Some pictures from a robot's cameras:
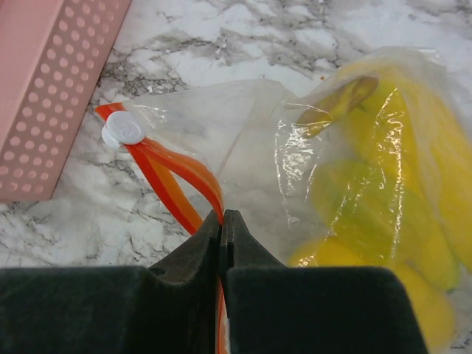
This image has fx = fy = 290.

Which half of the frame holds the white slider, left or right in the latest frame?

Left

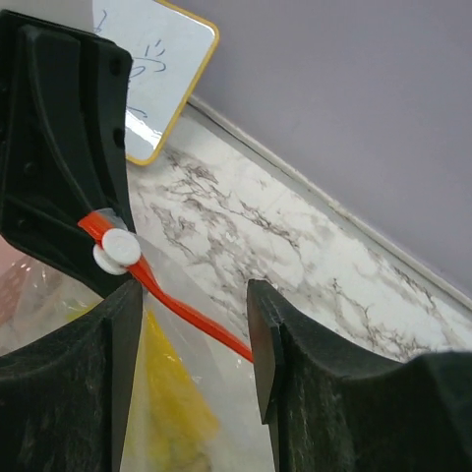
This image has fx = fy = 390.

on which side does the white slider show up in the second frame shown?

Left

